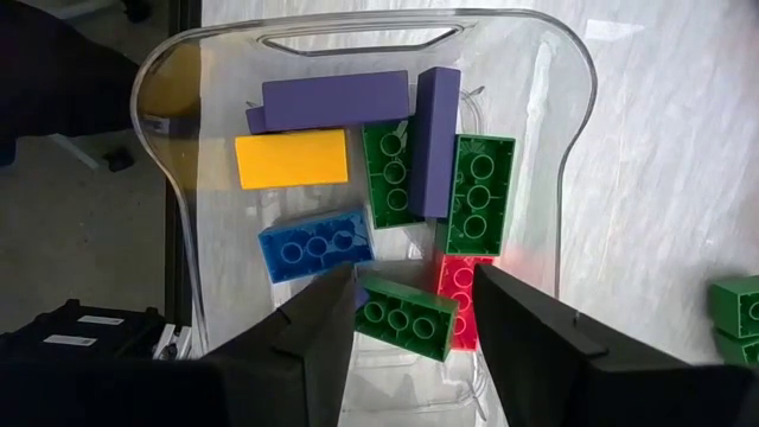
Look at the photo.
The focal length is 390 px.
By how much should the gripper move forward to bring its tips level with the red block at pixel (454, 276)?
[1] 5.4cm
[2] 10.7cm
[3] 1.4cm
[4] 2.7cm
2
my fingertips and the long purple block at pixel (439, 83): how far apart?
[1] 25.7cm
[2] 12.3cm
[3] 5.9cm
2
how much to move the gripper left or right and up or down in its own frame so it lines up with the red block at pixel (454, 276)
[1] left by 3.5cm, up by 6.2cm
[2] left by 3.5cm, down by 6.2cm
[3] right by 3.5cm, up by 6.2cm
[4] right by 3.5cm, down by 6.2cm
4
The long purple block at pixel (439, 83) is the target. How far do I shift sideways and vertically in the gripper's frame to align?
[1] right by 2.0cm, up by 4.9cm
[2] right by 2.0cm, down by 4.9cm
1
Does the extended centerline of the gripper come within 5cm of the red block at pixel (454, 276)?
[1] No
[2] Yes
1
